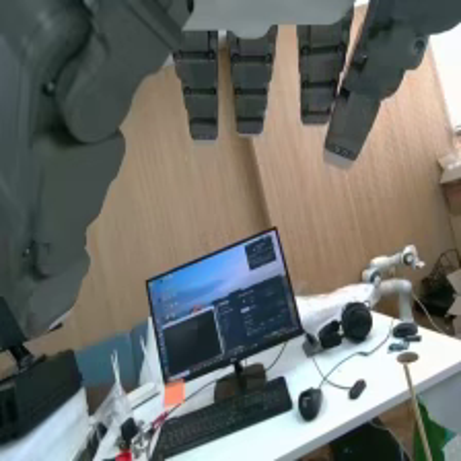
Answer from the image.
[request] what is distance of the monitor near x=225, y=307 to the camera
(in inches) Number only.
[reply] 42.3
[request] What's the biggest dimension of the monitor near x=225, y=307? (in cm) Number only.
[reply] 53.1
